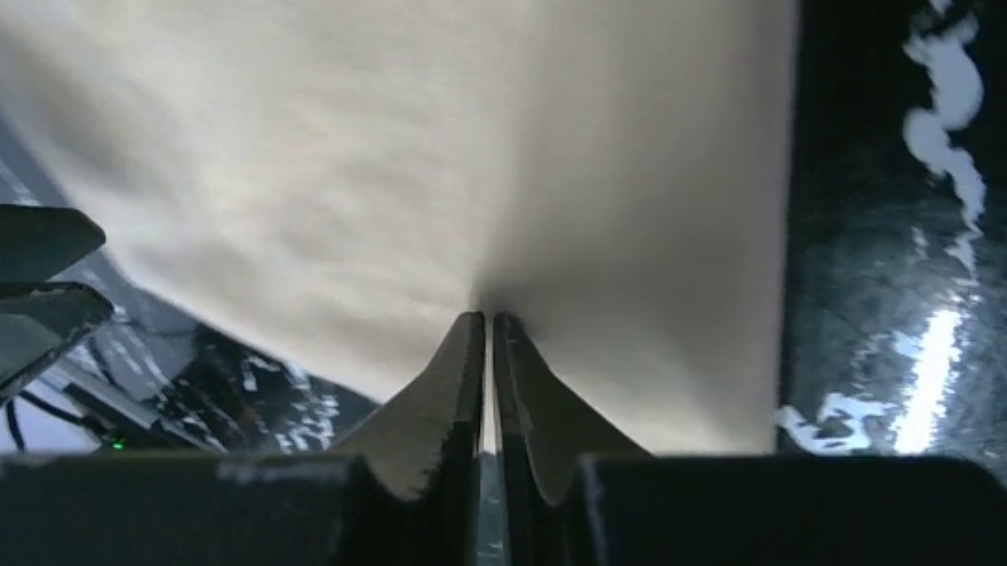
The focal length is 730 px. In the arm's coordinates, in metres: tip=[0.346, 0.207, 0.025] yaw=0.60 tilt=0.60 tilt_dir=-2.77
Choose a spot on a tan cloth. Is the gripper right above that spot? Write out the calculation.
Tan cloth: at (379, 60)
Going straight down, the gripper lands at: (490, 327)
Error right in the image ≈ -0.022 m
Error up in the image ≈ 0.054 m
Image right, in the arm's axes = (cos(yaw), sin(yaw)) = (cos(0.60), sin(0.60)) = (0.825, 0.565)
Image up, in the arm's axes = (-sin(yaw), cos(yaw)) = (-0.565, 0.825)
Move = error right × image right + error up × image up = -0.022 × (0.825, 0.565) + 0.054 × (-0.565, 0.825) = (-0.049, 0.032) m
Goal = tip + move = (0.346, 0.207) + (-0.049, 0.032) = (0.297, 0.239) m
Distance to move = √((-0.049)² + 0.032²) = 0.059 m
Lined up (within 0.02 m)? 0.059 ≥ 0.02, so no
